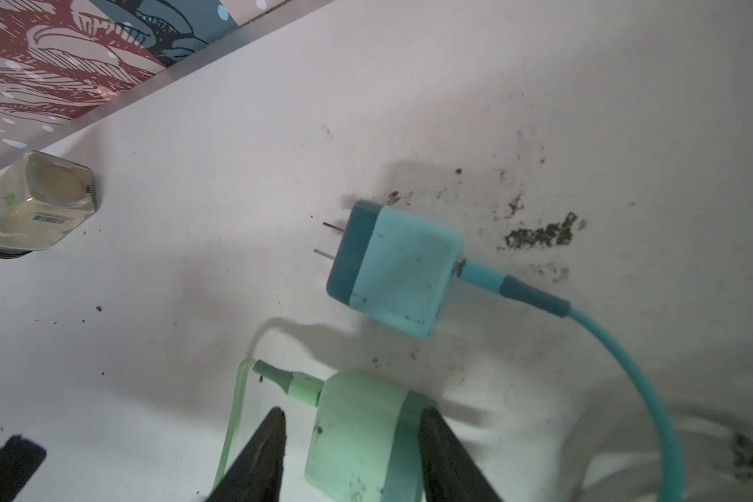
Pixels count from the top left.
If a robot asked for the item further right, in the camera's view, chose wrongly, which did it take, the blue plug at (402, 269) or the small jar at (36, 211)?

the small jar

If this photo were rotated 360 degrees, which side would the small jar at (36, 211) be on, right or left?

left

If the picture were mirrored top-to-bottom, would the pale green plug at (361, 444) then sit nearer the top edge than the small jar at (36, 211)?

yes

For an observer way out past the blue plug at (402, 269) and the small jar at (36, 211), facing the camera, which would be the foreground object, the blue plug at (402, 269) or the small jar at (36, 211)?

the small jar

